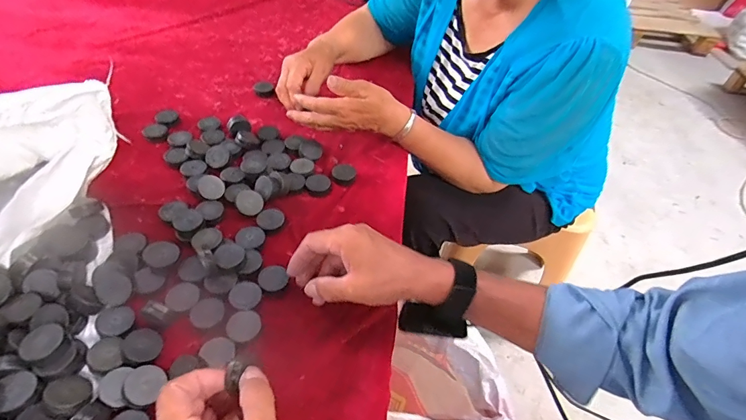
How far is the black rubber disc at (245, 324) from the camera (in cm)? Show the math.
Opposite edges: (225, 326), (261, 326)
Physical span ≈ 3.5 cm
Span in pixels = 261 − 225 = 36 px
Focal length ≈ 400 px
Depth = focal length × physical span / span in pixels = 400 × 3.5 / 36 = 38.9 cm
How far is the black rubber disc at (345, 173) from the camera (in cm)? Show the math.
Opposite edges: (331, 173), (356, 173)
Physical span ≈ 3.6 cm
Span in pixels = 356 − 331 = 25 px
Depth = focal length × physical span / span in pixels = 400 × 3.6 / 25 = 57.6 cm
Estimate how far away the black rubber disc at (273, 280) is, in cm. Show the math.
Opposite edges: (257, 279), (289, 278)
Physical span ≈ 3.5 cm
Span in pixels = √((289 − 257)² + (279 − 278)²) = 32 px
Depth = focal length × physical span / span in pixels = 400 × 3.5 / 32 = 43.8 cm
